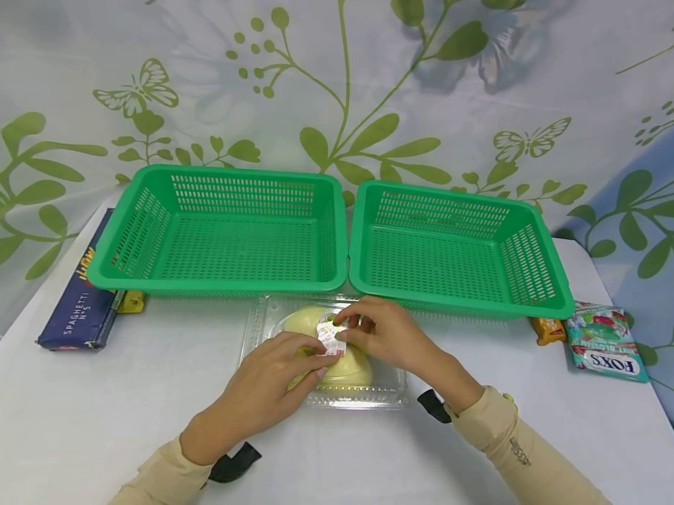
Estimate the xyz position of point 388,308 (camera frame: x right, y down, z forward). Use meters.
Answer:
(0.061, 0.074, 0.391)

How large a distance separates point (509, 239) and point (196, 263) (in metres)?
0.60

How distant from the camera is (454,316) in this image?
0.57m

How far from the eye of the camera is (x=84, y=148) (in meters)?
0.56

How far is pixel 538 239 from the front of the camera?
0.58m

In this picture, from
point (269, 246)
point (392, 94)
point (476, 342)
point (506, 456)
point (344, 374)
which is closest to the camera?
point (506, 456)

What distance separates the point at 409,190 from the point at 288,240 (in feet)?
0.83

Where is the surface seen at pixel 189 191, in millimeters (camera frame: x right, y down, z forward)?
(-279, -127, 630)

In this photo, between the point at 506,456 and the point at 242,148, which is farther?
the point at 242,148

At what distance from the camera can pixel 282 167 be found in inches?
24.14

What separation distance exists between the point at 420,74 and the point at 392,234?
1.041 feet

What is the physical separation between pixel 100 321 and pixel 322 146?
1.481 feet

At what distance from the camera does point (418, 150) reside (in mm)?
562

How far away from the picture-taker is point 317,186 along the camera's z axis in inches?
23.96

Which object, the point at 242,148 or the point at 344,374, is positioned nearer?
the point at 344,374

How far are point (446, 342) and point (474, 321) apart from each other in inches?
2.63

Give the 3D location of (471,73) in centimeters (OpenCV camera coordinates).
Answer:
(18.8, -27.7, 45.7)

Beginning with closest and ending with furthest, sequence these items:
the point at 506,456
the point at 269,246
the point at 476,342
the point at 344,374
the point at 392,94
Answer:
the point at 506,456 → the point at 344,374 → the point at 392,94 → the point at 476,342 → the point at 269,246

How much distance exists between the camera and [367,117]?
0.51 metres

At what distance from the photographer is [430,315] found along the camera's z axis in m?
0.57

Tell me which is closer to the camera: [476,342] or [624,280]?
[476,342]

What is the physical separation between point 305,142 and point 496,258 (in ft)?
1.48

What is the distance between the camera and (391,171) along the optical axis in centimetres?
60.6
